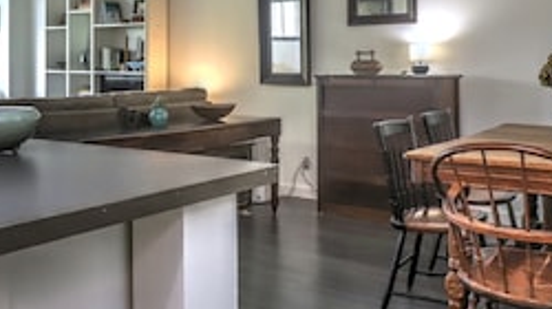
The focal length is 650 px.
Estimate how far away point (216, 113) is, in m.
4.941
